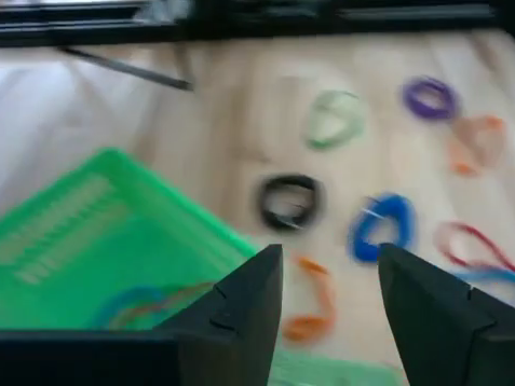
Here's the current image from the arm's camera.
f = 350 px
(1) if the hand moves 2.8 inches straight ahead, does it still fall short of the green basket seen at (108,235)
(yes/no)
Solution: yes
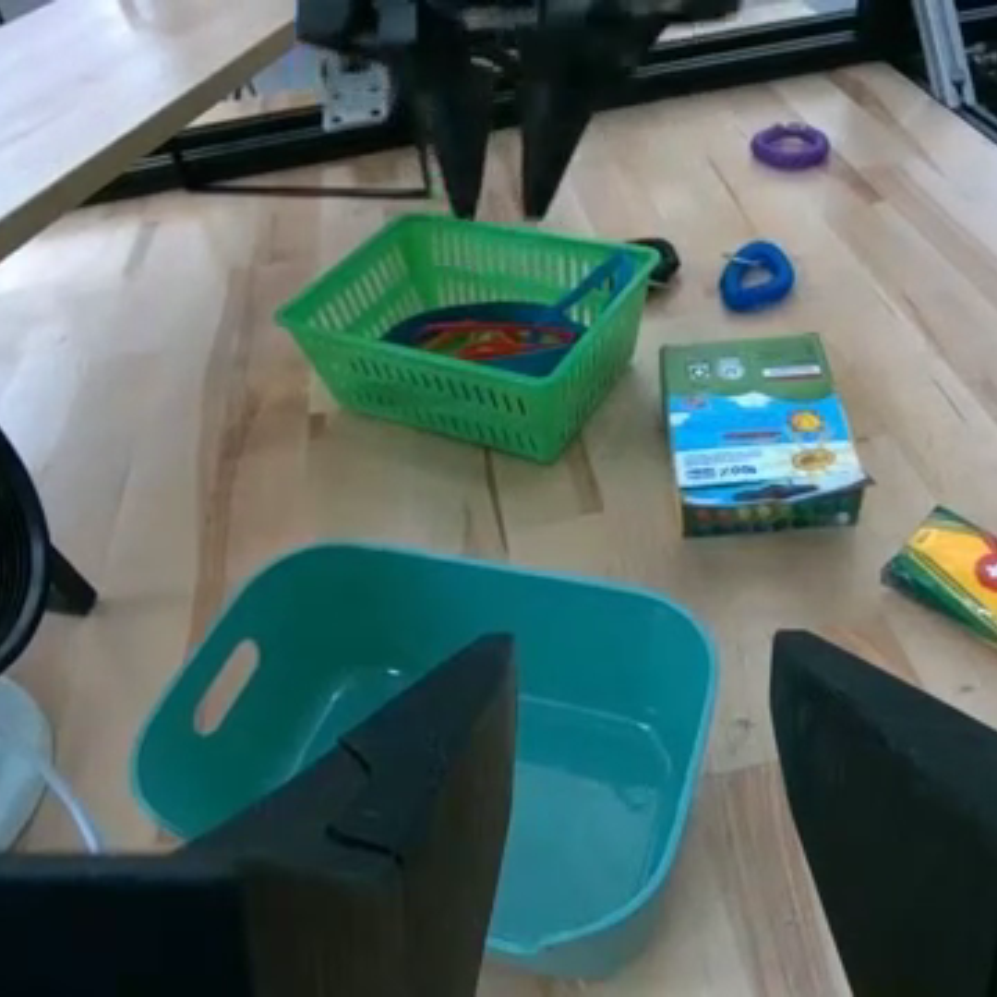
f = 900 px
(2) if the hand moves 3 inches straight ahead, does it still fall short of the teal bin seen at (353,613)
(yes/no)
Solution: yes
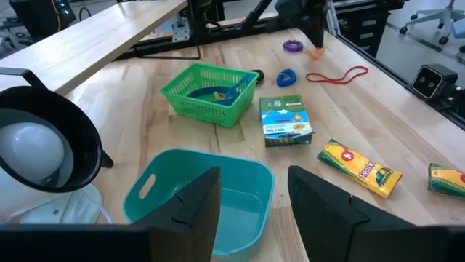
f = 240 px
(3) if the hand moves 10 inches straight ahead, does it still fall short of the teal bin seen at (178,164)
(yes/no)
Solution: no
